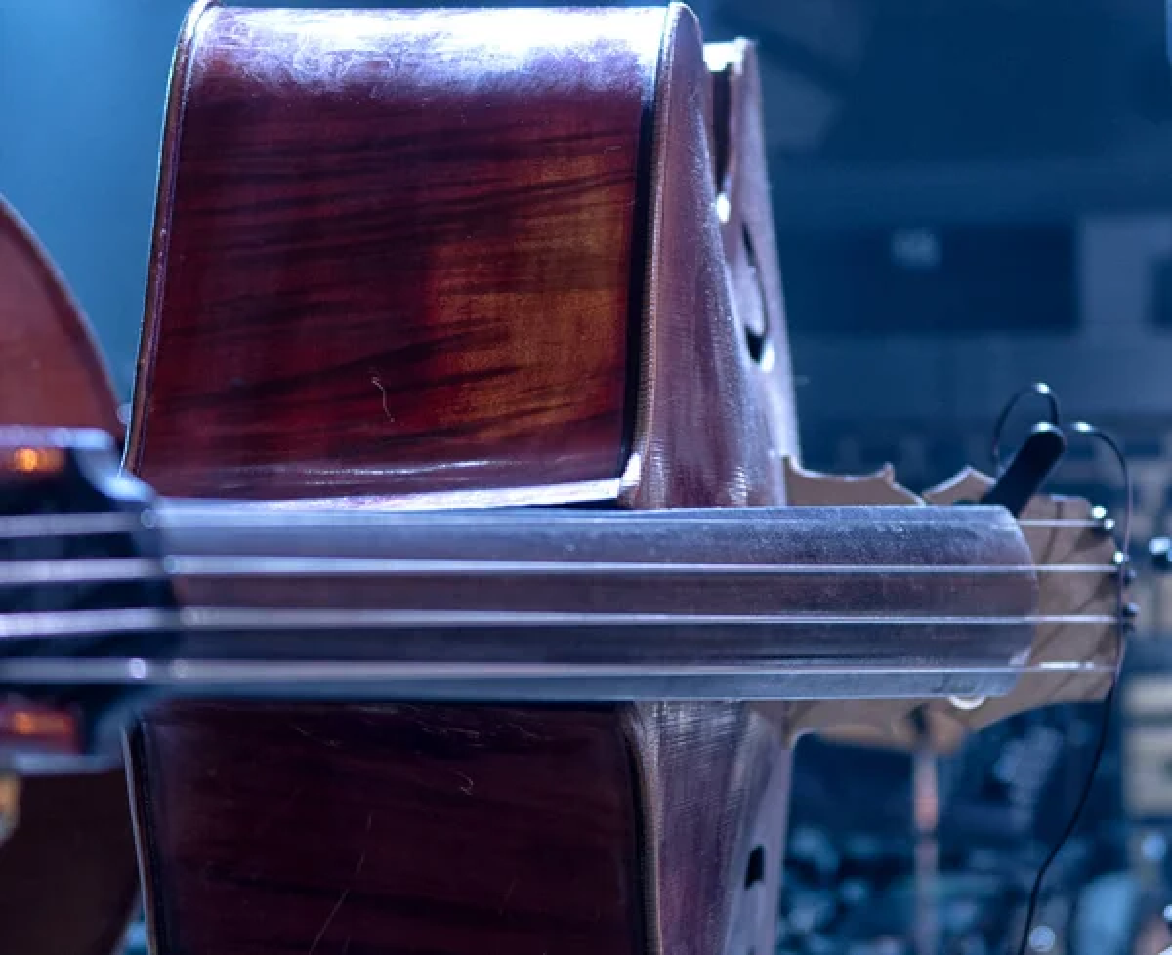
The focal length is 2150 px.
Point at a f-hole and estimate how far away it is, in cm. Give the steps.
Location: (764, 313)
Edge pixels: (747, 225), (758, 360)
Apparent size = √((758 − 747)² + (360 − 225)²) = 135 px
Physical size ≈ 6.8 cm
Distance from the camera = focal length × physical size / apparent size = 2150 × 6.8 / 135 = 108.3 cm
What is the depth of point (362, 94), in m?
0.889
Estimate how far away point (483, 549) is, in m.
0.753
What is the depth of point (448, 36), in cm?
90.1
